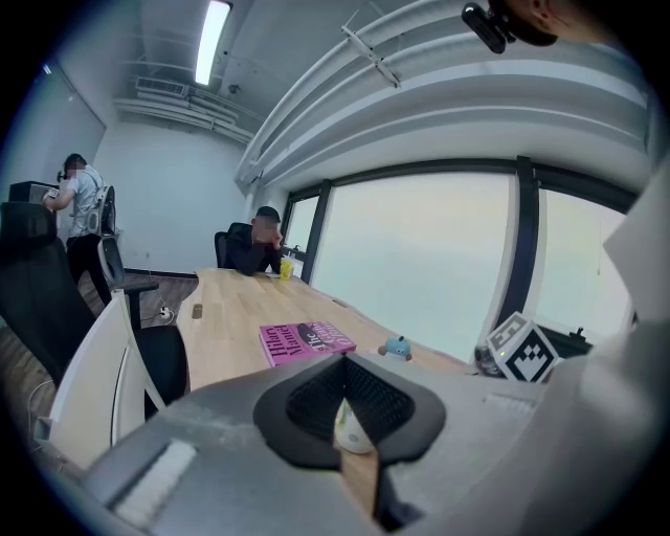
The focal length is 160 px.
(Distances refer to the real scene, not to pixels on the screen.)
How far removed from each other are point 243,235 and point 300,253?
0.795 m

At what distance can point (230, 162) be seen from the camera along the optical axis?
7.331ft

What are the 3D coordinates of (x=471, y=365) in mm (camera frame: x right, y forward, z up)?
(211, 181, -153)

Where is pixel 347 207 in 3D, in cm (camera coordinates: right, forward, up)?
(9.0, 144.1, 58.4)

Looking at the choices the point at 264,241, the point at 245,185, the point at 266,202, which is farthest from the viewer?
the point at 245,185

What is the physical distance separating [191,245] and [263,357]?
3051mm

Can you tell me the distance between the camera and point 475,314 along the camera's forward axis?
672mm

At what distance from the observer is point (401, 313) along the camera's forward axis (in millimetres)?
994

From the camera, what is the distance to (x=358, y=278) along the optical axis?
127.8 cm

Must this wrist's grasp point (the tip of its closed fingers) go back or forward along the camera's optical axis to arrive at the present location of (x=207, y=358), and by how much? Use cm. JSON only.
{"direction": "forward", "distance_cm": 15.3}

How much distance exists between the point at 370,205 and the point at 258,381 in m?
1.361

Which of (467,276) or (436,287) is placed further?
(436,287)

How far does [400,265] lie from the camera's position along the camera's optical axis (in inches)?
40.56

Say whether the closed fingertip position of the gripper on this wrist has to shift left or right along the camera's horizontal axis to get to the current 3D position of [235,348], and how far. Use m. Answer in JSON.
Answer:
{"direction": "left", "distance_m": 0.265}

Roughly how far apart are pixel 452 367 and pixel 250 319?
71.6cm

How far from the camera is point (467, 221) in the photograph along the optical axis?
0.738m

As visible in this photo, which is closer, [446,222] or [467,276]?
[467,276]

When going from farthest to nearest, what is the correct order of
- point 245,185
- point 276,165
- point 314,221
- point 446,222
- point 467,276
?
point 245,185, point 276,165, point 314,221, point 446,222, point 467,276

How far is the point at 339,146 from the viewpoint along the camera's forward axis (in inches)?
43.19

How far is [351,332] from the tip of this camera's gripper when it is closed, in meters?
0.504

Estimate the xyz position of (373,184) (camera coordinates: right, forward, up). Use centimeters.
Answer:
(30.5, 124.1, 72.4)

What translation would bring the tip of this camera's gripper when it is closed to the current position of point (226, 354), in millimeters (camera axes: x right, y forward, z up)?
(-268, 189, -147)

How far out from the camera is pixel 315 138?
120.8 cm

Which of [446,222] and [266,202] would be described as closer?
[446,222]

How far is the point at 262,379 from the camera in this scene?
0.066m

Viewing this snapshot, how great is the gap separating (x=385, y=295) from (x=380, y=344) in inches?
23.85

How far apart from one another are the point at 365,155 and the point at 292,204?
147.0cm
